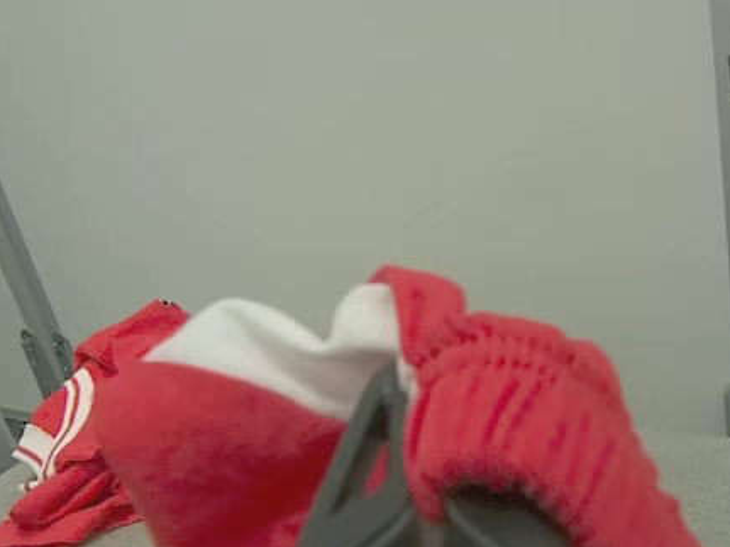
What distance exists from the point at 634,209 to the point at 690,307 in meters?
0.10

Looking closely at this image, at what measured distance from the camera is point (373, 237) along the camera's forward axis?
0.85m

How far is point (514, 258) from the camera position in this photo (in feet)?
2.51

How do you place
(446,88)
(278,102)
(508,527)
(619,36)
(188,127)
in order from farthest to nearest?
1. (188,127)
2. (278,102)
3. (446,88)
4. (619,36)
5. (508,527)

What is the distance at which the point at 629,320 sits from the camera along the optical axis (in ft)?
2.36

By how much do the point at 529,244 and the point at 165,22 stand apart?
45.2 cm

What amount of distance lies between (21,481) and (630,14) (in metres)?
0.54

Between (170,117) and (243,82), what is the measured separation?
0.12 m

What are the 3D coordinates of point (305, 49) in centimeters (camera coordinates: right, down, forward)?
(-5.5, -21.1, 81.1)

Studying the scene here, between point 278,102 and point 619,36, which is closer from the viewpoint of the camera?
point 619,36

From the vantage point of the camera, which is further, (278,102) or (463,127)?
(278,102)

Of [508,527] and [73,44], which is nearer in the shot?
[508,527]

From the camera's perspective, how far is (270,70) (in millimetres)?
846

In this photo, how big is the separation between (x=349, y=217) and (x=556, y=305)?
0.23 meters

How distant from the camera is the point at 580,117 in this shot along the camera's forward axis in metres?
0.68

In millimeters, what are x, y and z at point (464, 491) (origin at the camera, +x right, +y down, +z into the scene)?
(10, 22, 81)

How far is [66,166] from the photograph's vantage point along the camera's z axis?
1094 mm

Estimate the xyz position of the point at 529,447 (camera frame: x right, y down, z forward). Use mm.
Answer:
(16, 17, 81)

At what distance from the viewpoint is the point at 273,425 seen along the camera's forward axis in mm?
110

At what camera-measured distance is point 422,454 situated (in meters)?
0.08

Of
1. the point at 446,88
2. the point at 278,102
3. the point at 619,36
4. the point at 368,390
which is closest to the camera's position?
the point at 368,390

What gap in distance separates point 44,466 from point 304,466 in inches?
16.73

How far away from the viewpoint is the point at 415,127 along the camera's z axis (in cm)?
77.3
